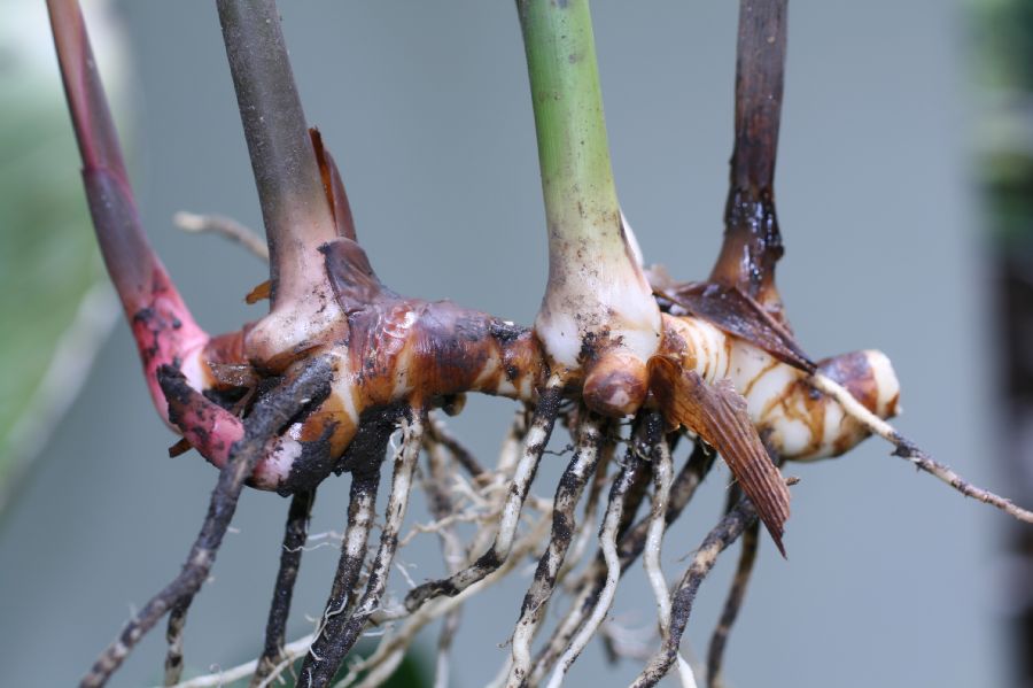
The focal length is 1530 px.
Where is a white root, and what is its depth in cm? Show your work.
Position in the image: (658, 534)
Edges: (660, 440), (660, 635)
Size in the image = 635 − 440 = 195 px
Actual size ≈ 3.5 cm
Distance = focal length × actual size / size in the image = 1530 × 3.5 / 195 = 27.5 cm
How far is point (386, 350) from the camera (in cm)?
26.3
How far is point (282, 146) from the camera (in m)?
0.259
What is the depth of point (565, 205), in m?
0.263
